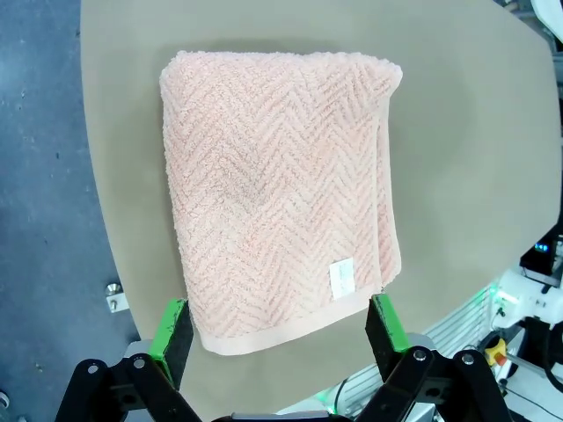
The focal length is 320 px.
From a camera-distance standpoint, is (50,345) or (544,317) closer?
(544,317)

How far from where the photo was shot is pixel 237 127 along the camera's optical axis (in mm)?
215

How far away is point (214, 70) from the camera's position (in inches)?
7.77

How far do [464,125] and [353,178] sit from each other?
0.961 ft

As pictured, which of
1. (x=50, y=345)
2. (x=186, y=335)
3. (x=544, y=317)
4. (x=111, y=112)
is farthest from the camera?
(x=50, y=345)

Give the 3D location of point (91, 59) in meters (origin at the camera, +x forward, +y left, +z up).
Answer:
(0.208, 0.156, 0.130)

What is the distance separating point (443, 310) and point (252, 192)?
42.8 centimetres

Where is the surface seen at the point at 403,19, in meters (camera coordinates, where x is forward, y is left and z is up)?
(0.343, -0.161, 0.259)

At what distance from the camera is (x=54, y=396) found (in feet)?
3.268

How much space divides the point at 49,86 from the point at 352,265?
114.8 centimetres

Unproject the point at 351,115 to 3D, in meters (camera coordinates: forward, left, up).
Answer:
(0.251, -0.059, 0.084)

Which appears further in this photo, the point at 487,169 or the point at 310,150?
the point at 487,169

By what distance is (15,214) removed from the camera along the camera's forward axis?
860 mm

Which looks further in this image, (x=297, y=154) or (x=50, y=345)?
(x=50, y=345)

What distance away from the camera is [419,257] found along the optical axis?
42.1 cm

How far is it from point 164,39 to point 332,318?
0.978 feet

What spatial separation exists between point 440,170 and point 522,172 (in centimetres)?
35.2

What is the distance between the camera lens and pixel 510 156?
524mm

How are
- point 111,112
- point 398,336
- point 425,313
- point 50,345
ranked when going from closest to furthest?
point 398,336 < point 111,112 < point 425,313 < point 50,345

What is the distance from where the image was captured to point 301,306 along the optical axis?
10.88 inches

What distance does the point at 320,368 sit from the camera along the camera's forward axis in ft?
1.228

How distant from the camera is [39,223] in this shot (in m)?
0.905

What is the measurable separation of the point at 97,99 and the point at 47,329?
3.921 feet
